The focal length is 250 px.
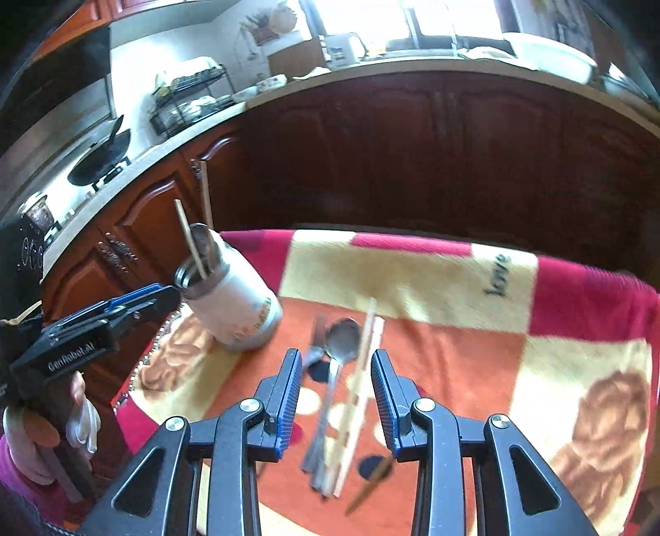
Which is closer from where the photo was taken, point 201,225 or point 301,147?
point 201,225

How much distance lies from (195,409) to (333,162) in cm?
100.5

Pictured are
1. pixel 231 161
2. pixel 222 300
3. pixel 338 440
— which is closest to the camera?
pixel 338 440

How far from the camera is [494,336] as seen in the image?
242mm

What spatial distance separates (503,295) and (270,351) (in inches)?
11.80

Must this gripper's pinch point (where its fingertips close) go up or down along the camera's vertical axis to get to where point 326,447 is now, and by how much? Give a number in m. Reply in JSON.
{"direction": "down", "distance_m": 0.122}

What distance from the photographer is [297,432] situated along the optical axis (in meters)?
0.25

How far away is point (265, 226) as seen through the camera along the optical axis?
3.939ft

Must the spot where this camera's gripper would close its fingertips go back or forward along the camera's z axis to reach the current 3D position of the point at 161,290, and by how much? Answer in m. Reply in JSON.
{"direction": "forward", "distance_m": 0.023}

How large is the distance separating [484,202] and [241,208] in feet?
3.31

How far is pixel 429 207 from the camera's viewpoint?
951mm

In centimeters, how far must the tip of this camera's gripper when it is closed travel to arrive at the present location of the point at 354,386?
15.2

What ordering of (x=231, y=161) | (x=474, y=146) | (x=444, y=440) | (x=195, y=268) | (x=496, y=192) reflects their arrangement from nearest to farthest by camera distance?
(x=444, y=440), (x=195, y=268), (x=474, y=146), (x=496, y=192), (x=231, y=161)

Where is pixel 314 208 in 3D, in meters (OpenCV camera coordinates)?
(-0.087, -0.428, 1.233)

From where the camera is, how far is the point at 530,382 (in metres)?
0.20

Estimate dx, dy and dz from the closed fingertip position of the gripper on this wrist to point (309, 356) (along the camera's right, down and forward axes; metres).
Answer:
(-0.029, 0.041, 0.177)

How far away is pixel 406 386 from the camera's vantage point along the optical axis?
3.55 inches

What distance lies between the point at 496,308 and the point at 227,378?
13.86 inches

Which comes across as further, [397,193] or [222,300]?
[397,193]

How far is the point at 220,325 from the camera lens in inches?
11.62

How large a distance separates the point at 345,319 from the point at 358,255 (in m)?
0.09

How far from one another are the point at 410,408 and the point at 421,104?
896mm

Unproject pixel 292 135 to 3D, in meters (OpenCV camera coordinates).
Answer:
(-0.168, -0.671, 0.924)

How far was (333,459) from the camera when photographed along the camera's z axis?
0.710 feet

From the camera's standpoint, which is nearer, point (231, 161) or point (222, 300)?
point (222, 300)

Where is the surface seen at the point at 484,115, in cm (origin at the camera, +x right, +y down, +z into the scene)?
(48.1, -56.2, 55.2)

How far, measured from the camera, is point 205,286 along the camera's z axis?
0.26 meters
